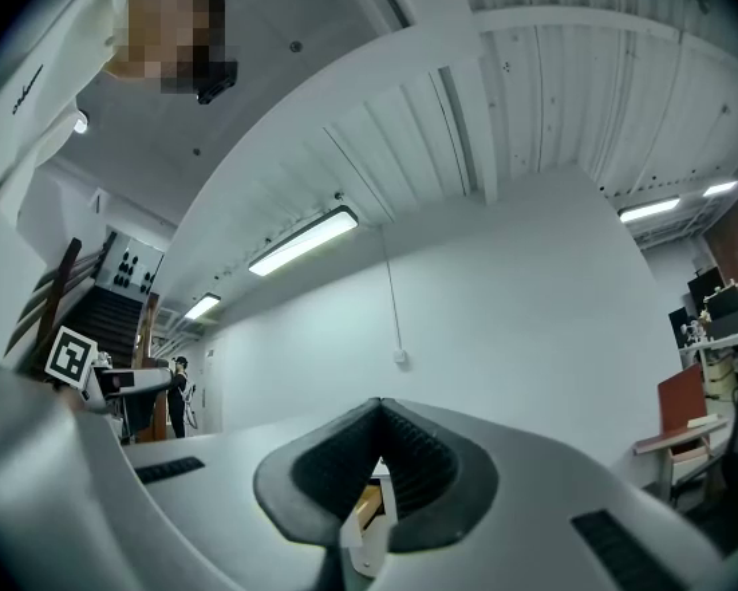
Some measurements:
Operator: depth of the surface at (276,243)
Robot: 205.5 centimeters
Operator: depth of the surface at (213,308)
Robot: 337.9 centimeters
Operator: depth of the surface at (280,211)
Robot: 168.4 centimeters
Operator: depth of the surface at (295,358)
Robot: 201.6 centimeters
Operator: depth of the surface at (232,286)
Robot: 276.4 centimeters
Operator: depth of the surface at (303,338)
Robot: 204.0 centimeters
